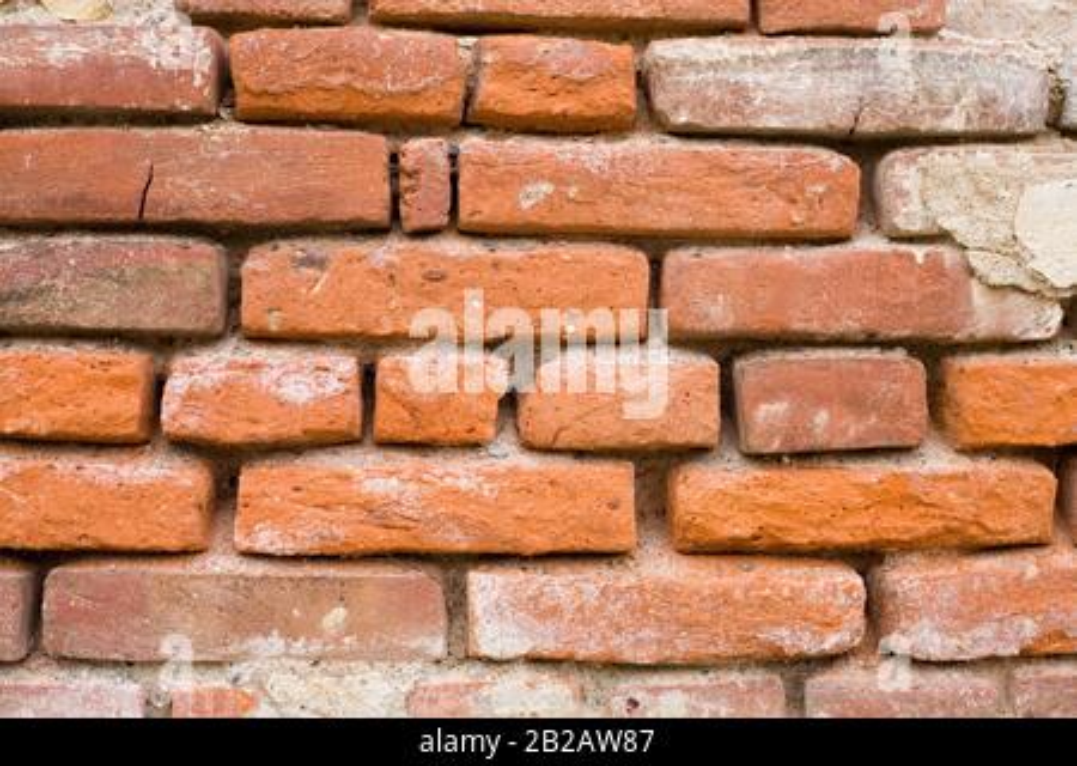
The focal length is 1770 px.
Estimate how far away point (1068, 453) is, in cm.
113.4
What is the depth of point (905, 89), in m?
1.106
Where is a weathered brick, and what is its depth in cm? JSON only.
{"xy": [848, 87], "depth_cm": 110.2}
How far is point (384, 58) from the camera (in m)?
1.081
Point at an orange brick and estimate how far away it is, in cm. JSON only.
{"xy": [656, 187], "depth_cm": 108.9}
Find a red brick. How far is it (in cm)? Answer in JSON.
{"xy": [429, 281], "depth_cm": 108.2}
